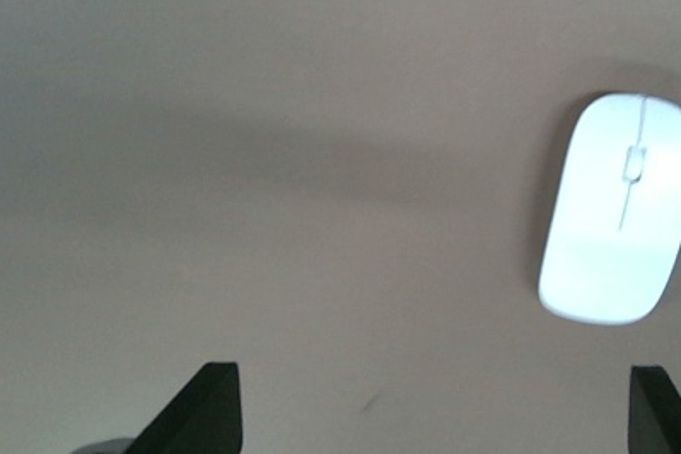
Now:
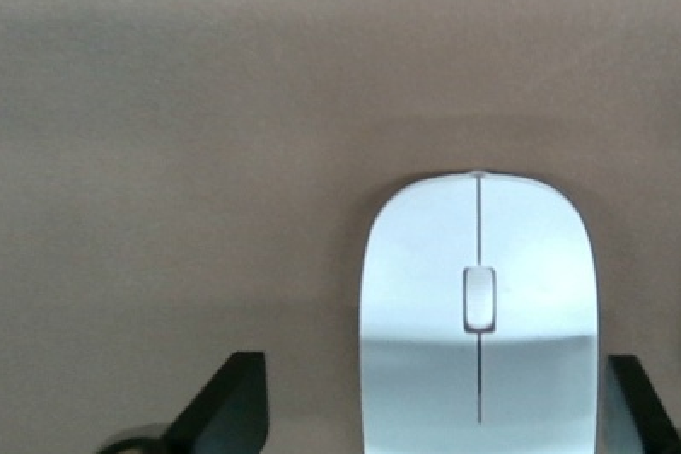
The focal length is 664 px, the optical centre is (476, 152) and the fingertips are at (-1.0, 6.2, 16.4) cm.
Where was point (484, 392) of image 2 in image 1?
[626, 212]
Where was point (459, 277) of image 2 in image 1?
[626, 150]
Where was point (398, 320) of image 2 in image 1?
[586, 166]
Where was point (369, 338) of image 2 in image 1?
[568, 173]
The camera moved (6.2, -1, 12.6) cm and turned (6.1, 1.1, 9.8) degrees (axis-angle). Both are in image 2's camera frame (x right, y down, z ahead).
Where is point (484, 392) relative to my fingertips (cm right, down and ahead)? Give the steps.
In image 1: (626, 212)
Lens distortion: small
Without the rotation = (626, 212) rotated by (-6.1, -1.1, -9.8) degrees = (629, 258)
Shift in x = 629 − 484 = 145 px
Pixels from centre = 629 − 476 = 153 px
Depth = (focal length × move right − pixels from centre × move ahead) ÷ shift = (664 × 6.2 − 153 × 12.6) ÷ 145 = (4116.8 − 1927.8) ÷ 145 = 2189 ÷ 145 = 15.1 cm
Right of the camera = (x − centre x) × depth ÷ focal length = (484 − 476) × 15.1 ÷ 664 = 0.2 cm
Down from the camera = (y − centre y) × depth ÷ focal length = (392 − 152) × 15.1 ÷ 664 = 5.5 cm
Offset = (right, down, depth) − fingertips = (0.2, 5.5, 15.1) − (-1.0, 6.2, 16.4) = (1.2, -0.7, -1.3) cm
Is that point where the fingertips would close? yes
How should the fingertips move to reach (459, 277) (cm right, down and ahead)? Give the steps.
In image 1: (626, 150)
Lens distortion: small
Without the rotation = (626, 150) rotated by (-6.1, -1.1, -9.8) degrees = (617, 196)
Shift in x = 617 − 459 = 158 px
Pixels from centre = 617 − 476 = 141 px
Depth = (focal length × move right − pixels from centre × move ahead) ÷ shift = (664 × 6.2 − 141 × 12.6) ÷ 158 = (4116.8 − 1776.6) ÷ 158 = 2340.2 ÷ 158 = 14.8 cm
Right of the camera = (x − centre x) × depth ÷ focal length = (459 − 476) × 14.8 ÷ 664 = -0.4 cm
Down from the camera = (y − centre y) × depth ÷ focal length = (277 − 152) × 14.8 ÷ 664 = 2.8 cm
Offset = (right, down, depth) − fingertips = (-0.4, 2.8, 14.8) − (-1.0, 6.2, 16.4) = (0.6, -3.4, -1.6) cm
Is that point where the fingertips would close? no
